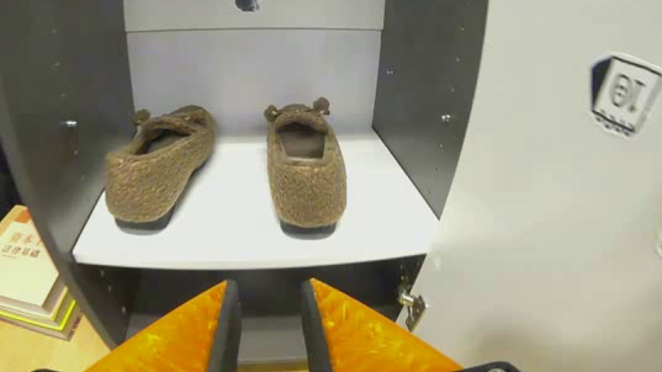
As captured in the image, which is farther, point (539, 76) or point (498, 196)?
point (498, 196)

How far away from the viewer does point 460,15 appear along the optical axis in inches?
11.51

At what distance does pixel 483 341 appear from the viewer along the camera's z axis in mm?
269

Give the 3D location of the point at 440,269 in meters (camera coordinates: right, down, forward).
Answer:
(0.096, 0.085, 0.339)

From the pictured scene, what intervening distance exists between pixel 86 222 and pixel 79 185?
4.2cm

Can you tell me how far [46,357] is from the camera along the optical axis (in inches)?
17.45

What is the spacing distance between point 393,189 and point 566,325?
0.27 meters

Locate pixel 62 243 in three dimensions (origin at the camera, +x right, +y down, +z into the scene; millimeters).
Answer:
(-215, 64, 277)

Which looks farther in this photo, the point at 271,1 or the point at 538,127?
the point at 271,1

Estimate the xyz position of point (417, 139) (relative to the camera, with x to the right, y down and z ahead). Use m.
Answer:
(0.093, -0.054, 0.424)

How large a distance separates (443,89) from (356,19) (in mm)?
209

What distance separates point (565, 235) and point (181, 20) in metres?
0.48

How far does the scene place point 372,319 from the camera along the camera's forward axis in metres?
0.13

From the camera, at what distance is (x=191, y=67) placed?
18.80 inches

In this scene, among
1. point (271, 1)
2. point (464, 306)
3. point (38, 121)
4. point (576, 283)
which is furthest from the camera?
point (271, 1)

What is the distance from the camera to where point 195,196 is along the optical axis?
15.50 inches

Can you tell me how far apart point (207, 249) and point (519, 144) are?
0.827 feet

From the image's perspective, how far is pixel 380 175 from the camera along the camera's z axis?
1.504ft

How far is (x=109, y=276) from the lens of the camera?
386 millimetres

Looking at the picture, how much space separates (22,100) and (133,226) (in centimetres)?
16.5

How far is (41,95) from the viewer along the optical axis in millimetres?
238

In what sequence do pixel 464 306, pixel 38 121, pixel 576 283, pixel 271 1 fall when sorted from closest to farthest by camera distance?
pixel 576 283 → pixel 38 121 → pixel 464 306 → pixel 271 1

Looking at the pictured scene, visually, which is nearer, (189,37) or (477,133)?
(477,133)
